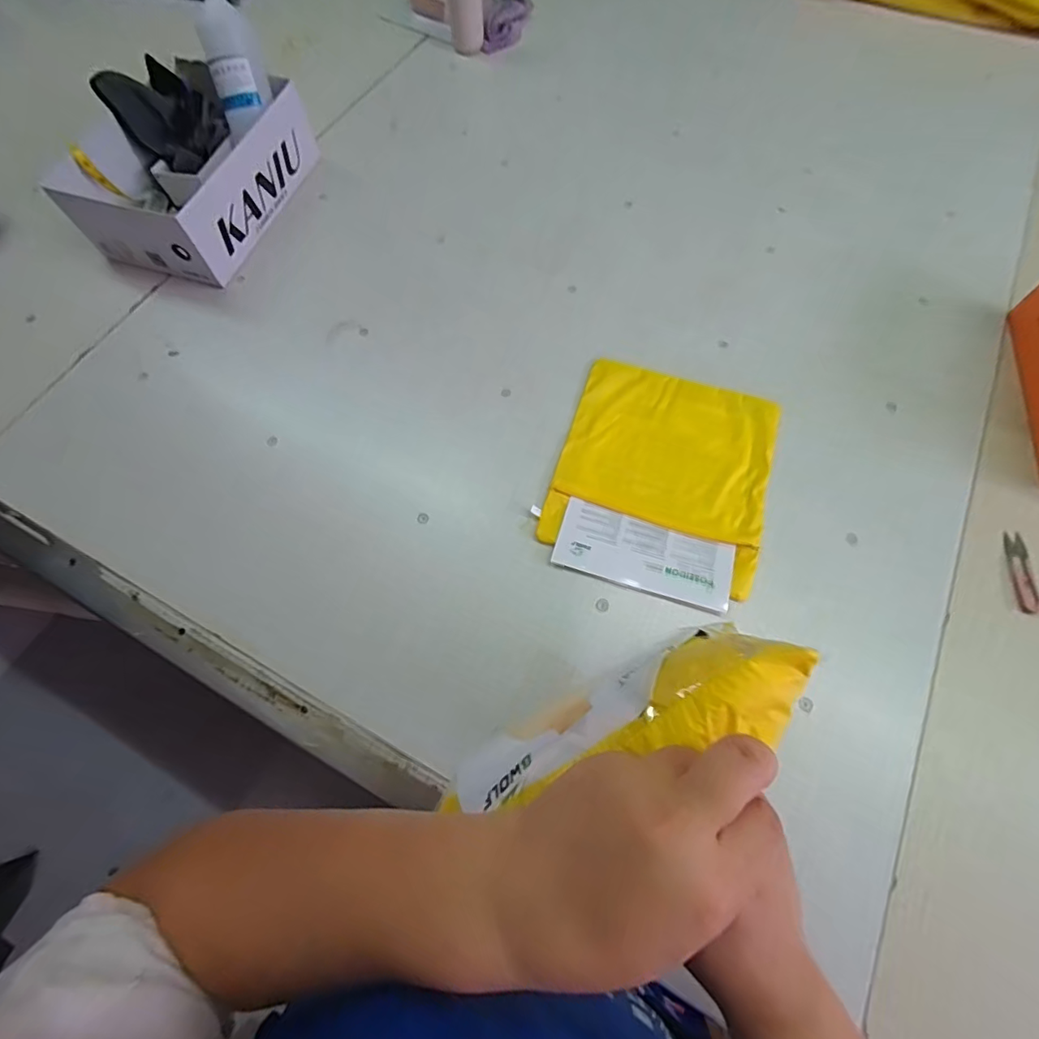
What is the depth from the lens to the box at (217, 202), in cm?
80.4
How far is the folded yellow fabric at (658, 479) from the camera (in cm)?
63.9
